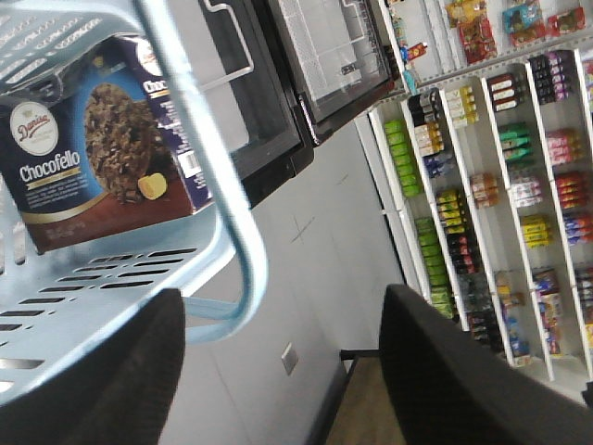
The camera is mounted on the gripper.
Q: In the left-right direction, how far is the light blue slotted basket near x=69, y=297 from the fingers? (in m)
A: 0.140 meters left
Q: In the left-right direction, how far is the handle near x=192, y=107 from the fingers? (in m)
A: 0.032 meters left
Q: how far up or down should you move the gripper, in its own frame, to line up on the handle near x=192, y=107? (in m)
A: 0.043 meters up
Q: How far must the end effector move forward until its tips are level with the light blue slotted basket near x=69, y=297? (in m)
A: 0.162 meters
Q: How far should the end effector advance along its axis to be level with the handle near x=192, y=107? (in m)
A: 0.066 meters
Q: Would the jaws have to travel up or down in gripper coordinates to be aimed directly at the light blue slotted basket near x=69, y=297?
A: down
